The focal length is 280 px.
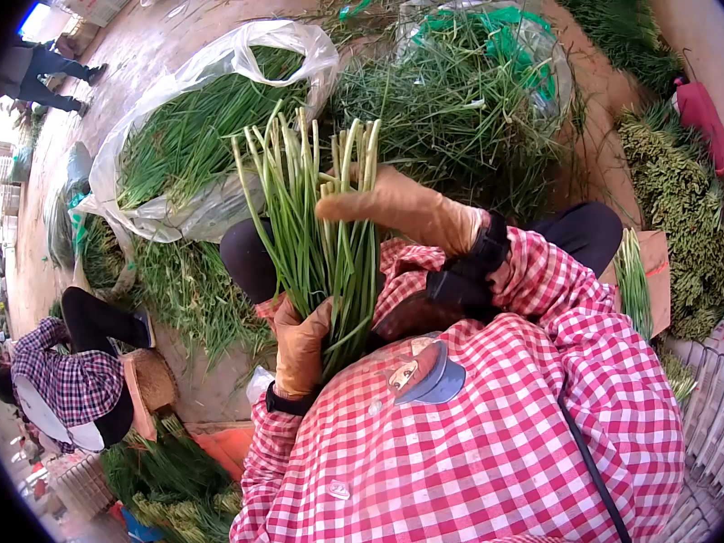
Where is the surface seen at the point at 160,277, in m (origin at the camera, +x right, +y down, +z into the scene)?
(-0.715, 0.029, 0.802)

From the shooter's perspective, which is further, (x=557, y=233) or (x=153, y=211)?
(x=153, y=211)

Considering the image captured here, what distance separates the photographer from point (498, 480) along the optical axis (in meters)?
0.109

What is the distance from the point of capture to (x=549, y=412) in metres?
0.127

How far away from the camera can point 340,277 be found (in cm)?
25.9

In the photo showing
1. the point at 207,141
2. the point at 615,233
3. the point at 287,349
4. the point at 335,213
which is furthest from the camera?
the point at 207,141

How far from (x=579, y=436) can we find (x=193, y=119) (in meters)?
0.757

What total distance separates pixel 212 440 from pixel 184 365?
0.356 metres

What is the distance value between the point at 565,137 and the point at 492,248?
788mm

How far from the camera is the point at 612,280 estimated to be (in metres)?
0.422

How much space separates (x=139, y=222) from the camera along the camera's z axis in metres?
0.487

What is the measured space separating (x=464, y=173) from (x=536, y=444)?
23.03 inches

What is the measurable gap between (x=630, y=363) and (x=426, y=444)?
169 mm

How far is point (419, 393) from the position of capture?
0.194 meters

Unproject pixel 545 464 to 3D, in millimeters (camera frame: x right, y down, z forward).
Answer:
(99, 111, 103)

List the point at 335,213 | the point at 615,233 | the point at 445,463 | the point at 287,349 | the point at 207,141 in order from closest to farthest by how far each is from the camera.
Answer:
the point at 445,463 → the point at 335,213 → the point at 287,349 → the point at 615,233 → the point at 207,141

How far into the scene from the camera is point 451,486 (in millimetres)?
115

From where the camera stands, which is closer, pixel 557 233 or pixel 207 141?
pixel 557 233

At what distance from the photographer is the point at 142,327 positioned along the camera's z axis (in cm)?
89.1

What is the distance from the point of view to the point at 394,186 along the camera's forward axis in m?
0.240

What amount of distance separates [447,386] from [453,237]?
131mm

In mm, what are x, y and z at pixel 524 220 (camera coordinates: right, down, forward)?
(456, -141, 683)
